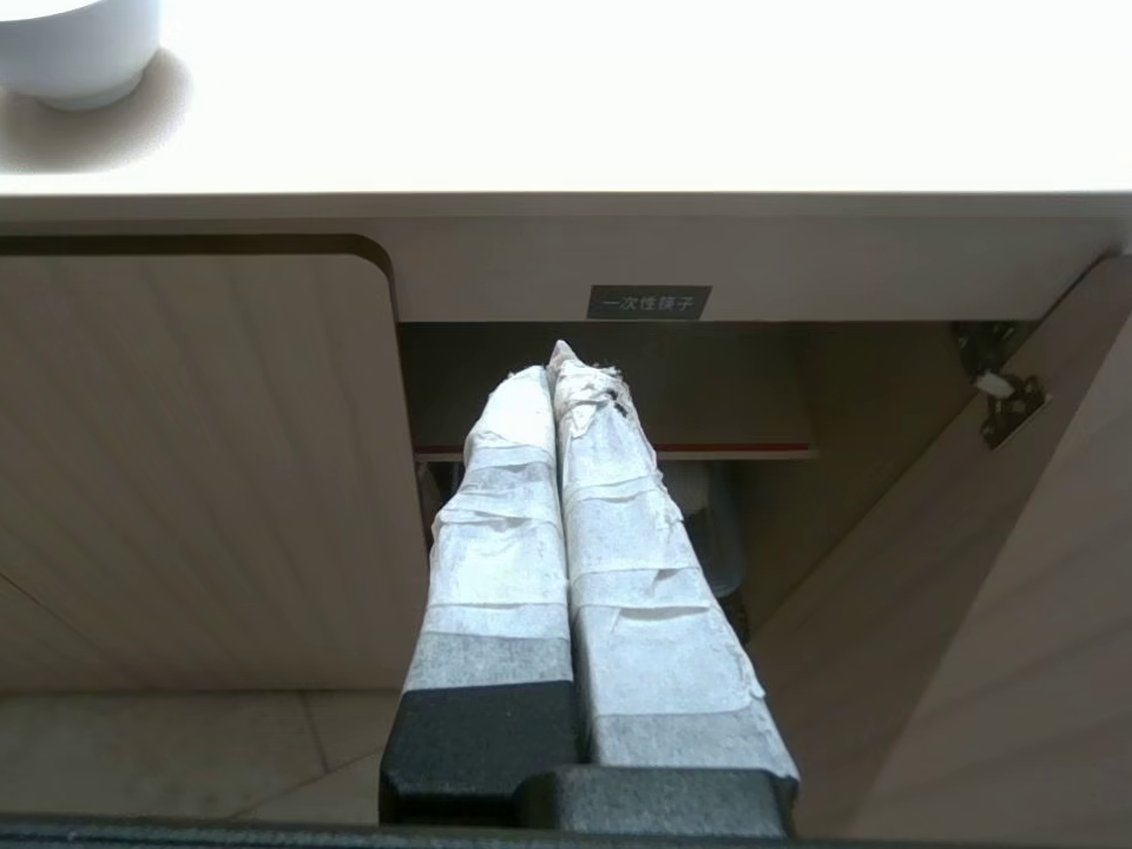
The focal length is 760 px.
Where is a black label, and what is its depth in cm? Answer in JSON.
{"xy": [649, 301], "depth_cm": 43.8}
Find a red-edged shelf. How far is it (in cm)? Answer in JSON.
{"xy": [735, 448], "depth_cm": 79.0}
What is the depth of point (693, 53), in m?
0.422
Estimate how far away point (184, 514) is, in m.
0.619
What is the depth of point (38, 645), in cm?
90.2
